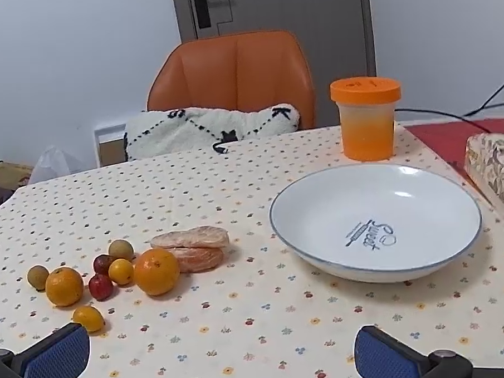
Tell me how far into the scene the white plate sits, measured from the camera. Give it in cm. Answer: The camera is 40.7 cm from the white plate.
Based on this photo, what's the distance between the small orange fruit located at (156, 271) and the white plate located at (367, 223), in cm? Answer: They're about 21.5 cm apart.
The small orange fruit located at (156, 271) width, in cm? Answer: 4.0 cm wide.
